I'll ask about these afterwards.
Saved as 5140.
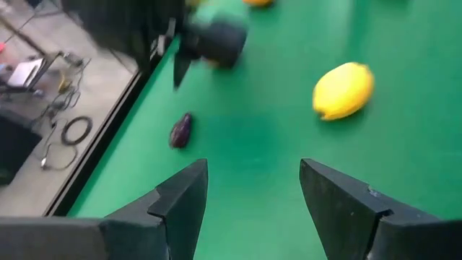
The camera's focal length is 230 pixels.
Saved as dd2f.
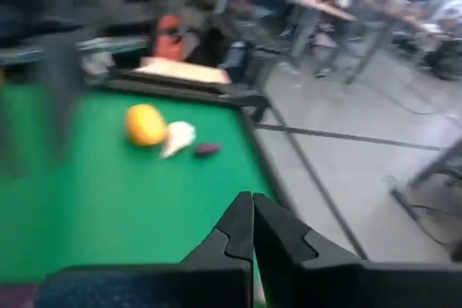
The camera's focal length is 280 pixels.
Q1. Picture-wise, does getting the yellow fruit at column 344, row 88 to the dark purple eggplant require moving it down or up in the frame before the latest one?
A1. down

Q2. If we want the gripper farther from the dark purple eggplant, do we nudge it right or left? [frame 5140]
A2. right

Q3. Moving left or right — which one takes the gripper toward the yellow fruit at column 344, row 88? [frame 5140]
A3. right

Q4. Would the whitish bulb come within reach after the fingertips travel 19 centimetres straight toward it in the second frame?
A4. nope

